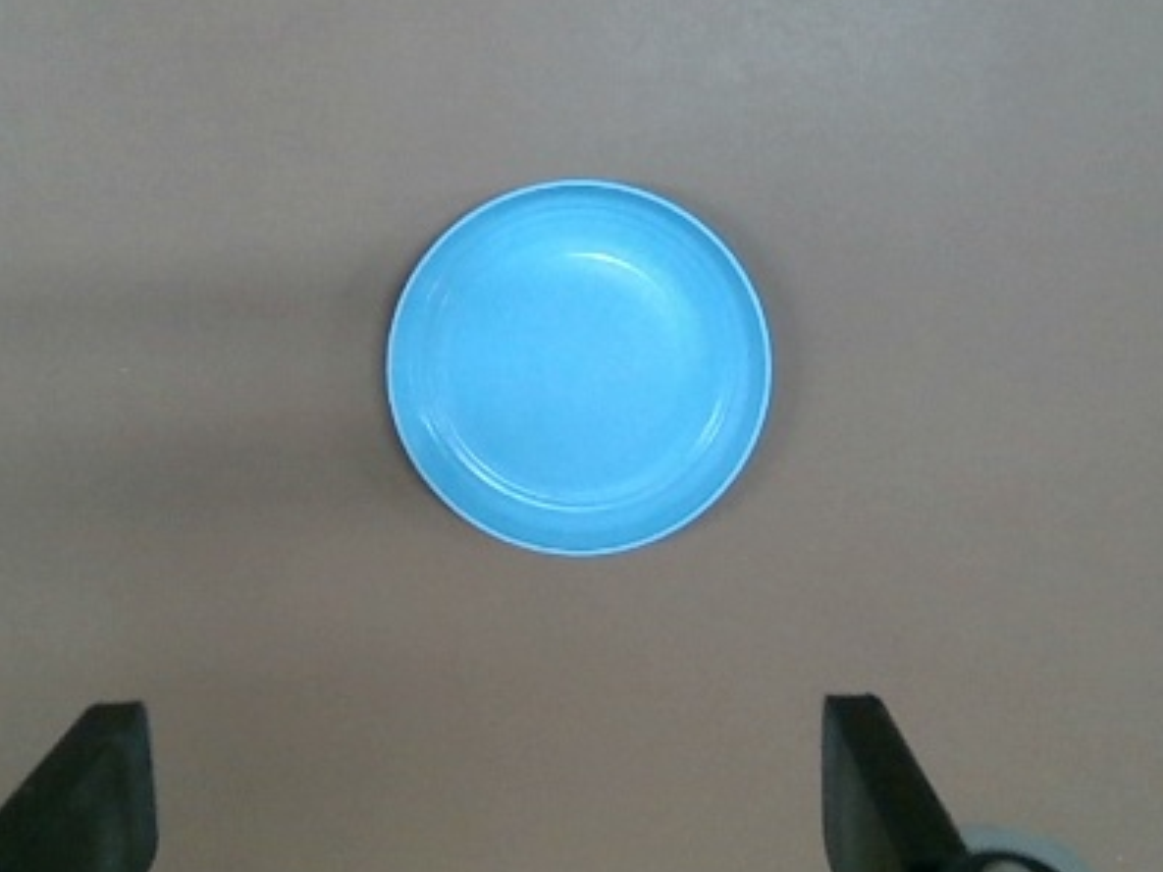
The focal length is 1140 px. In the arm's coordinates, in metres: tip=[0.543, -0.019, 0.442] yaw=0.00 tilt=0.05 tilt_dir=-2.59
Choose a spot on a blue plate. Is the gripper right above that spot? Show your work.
Blue plate: at (581, 331)
Going straight down, the gripper lands at: (573, 294)
Error right in the picture ≈ 0.005 m
Error up in the picture ≈ -0.020 m
Picture right, in the arm's axes = (cos(yaw), sin(yaw)) = (cos(0.00), sin(0.00)) = (1.000, 0.000)
Picture up, in the arm's axes = (-sin(yaw), cos(yaw)) = (0.000, 1.000)
Move = error right × picture right + error up × picture up = 0.005 × (1.000, 0.000) + (-0.020) × (0.000, 1.000) = (0.005, -0.020) m
Goal = tip + move = (0.543, -0.019) + (0.005, -0.020) = (0.548, -0.039) m
Distance to move = √(0.005² + (-0.020)²) = 0.021 m
Lined up (within 0.02 m)? 0.021 ≥ 0.02, so no
